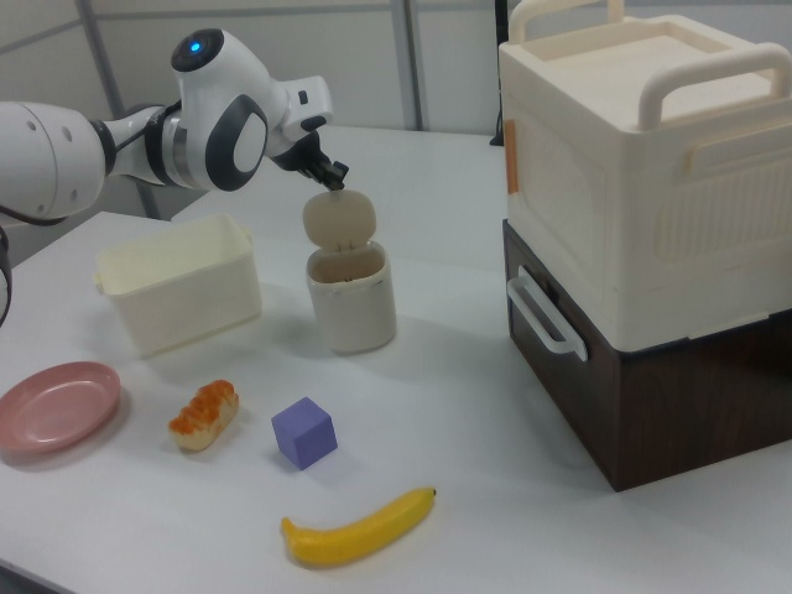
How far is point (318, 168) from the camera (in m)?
1.06
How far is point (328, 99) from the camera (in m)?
0.97
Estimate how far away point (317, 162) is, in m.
1.05
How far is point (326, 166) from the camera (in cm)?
106.3
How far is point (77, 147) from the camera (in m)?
0.68
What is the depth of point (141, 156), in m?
0.90
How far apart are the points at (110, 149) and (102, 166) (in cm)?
17.0
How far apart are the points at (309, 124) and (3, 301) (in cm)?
49.1
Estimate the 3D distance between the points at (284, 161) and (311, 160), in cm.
3.9
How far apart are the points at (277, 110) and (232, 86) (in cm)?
8.7
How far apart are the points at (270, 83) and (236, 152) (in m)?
0.12
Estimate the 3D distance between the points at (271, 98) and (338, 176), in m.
0.17
